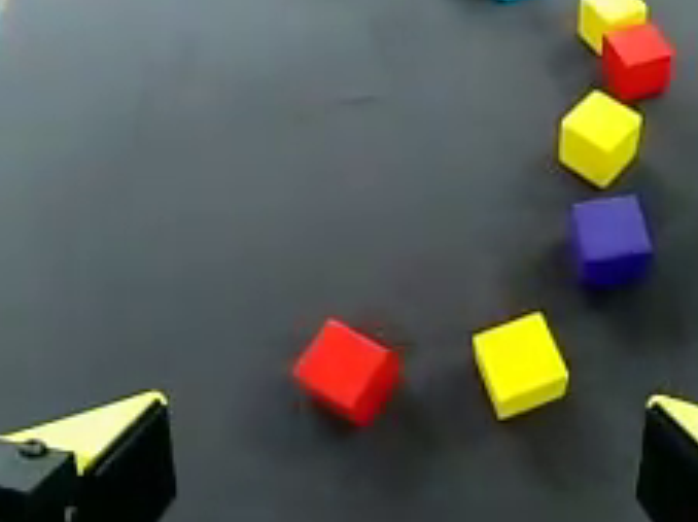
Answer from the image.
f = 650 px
### Hauling the red cube at pixel (350, 372) over to the yellow cube at pixel (520, 362), which side of the red cube at pixel (350, 372) is the trailing side, right or left?
Left.

### Would denying that the red cube at pixel (350, 372) is to the left of the yellow cube at pixel (520, 362) be a mistake?
Yes.

